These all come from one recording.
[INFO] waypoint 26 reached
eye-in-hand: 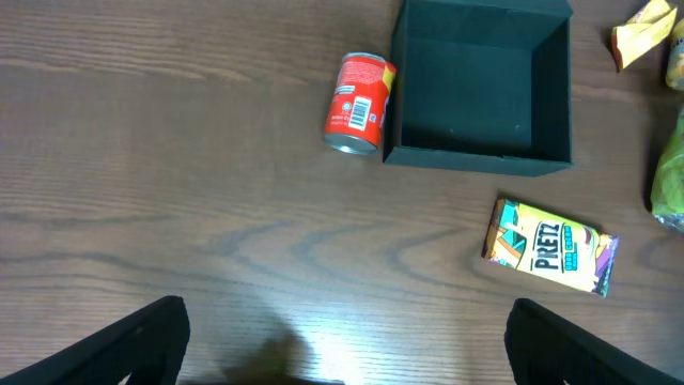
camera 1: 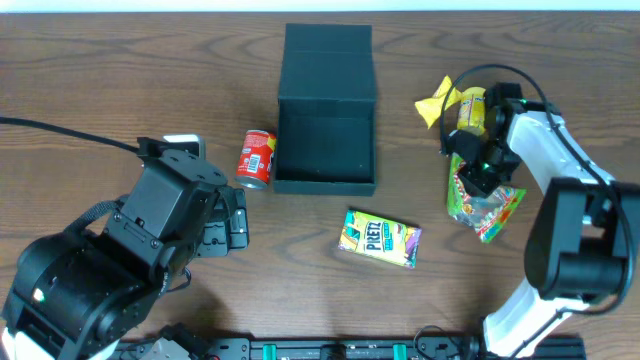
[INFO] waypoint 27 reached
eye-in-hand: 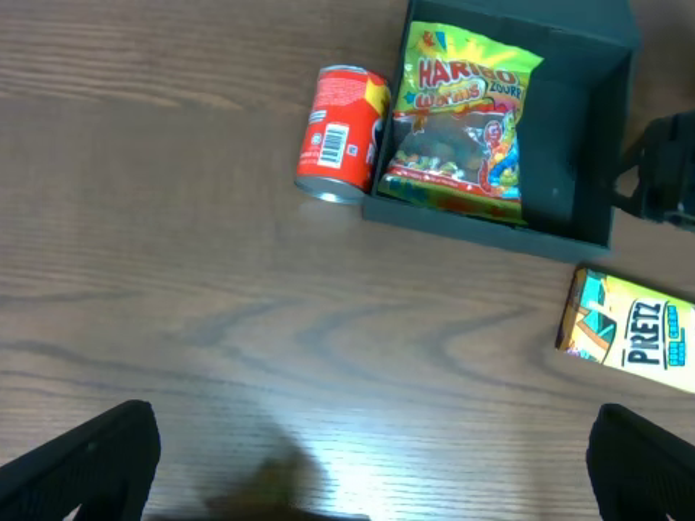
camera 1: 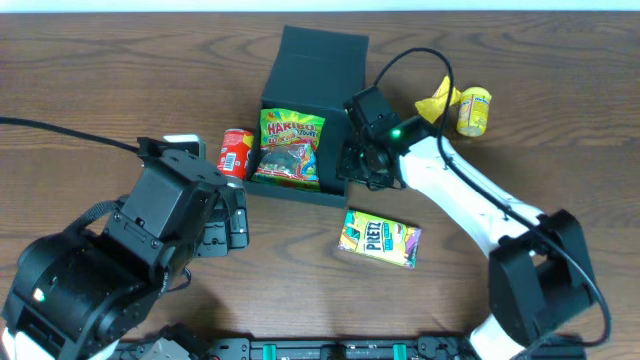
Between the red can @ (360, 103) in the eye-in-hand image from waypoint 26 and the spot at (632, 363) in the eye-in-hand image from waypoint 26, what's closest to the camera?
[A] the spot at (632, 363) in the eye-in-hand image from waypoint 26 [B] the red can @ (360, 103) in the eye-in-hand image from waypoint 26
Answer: [A]
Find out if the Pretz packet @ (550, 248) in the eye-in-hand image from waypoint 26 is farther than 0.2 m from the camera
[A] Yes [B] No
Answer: [A]
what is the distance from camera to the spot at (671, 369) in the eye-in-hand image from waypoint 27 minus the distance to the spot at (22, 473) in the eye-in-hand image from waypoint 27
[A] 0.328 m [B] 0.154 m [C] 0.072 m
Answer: [A]
